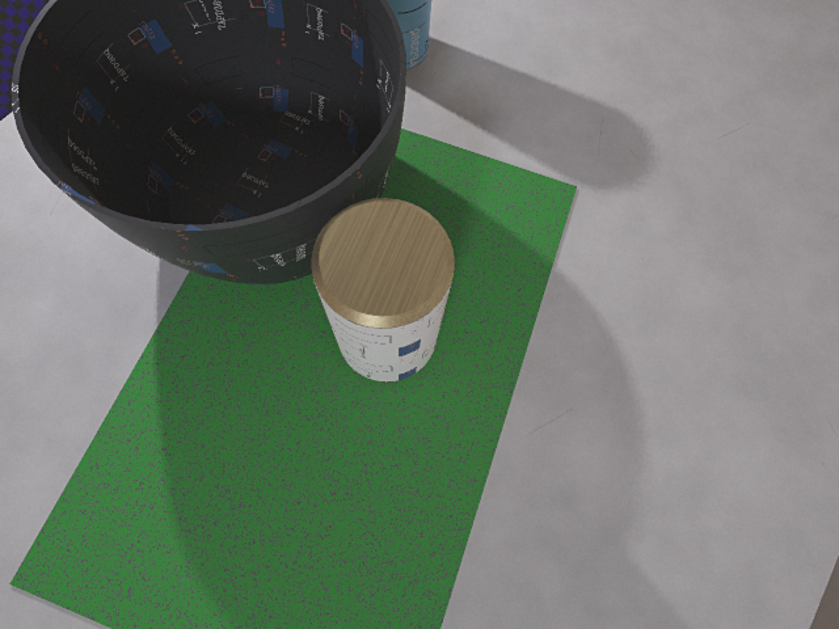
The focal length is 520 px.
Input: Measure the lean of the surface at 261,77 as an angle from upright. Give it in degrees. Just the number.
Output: 18
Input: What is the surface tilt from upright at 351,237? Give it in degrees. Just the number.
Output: 90
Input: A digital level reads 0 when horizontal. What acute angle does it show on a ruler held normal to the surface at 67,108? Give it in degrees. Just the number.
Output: 6
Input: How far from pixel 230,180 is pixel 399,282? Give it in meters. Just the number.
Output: 0.21
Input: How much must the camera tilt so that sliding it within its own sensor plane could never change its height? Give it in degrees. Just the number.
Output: 20
